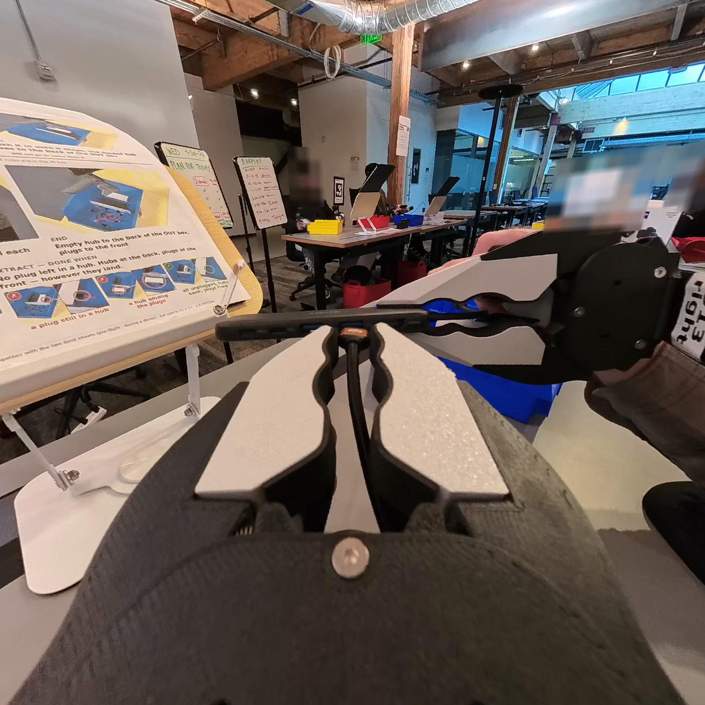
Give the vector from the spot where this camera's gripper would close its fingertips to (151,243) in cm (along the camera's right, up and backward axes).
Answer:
(-20.8, 10.2, -16.3)

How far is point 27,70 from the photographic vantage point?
8.905 ft

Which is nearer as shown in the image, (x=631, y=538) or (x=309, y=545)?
(x=309, y=545)

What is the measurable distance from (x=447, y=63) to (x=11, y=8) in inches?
167.40

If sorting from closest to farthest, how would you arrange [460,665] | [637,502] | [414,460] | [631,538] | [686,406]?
[460,665], [414,460], [686,406], [631,538], [637,502]

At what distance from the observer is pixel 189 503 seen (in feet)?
0.20

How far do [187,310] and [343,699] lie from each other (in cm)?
31.9

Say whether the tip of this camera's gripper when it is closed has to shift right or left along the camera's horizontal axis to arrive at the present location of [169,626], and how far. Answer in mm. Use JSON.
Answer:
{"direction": "left", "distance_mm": 26}

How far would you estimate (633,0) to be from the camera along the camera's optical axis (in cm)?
257.2

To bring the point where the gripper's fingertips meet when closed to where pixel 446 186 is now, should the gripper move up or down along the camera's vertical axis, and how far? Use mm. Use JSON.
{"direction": "up", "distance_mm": 1832}

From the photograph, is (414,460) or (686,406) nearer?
(414,460)

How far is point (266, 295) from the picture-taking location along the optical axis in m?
3.49

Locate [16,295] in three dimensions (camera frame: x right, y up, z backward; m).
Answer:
(-0.262, 0.045, -0.231)

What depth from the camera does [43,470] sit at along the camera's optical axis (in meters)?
0.35

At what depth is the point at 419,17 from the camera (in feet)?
10.16

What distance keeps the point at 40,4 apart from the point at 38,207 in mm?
4606

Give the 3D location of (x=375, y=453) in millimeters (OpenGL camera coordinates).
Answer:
(6, -26, -75)

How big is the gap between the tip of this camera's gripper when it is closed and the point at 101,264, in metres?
0.27

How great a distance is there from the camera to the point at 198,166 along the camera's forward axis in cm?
125.6

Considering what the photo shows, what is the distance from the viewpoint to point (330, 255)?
8.783 feet

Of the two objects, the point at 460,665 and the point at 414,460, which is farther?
the point at 414,460

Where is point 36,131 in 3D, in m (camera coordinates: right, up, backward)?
(-0.329, 0.230, -0.308)

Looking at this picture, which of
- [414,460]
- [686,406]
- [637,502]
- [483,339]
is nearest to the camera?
[414,460]

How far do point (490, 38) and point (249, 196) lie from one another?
378.5 cm

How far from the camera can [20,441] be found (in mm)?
1471

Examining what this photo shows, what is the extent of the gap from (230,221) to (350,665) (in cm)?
160.7

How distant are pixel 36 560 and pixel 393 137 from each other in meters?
4.94
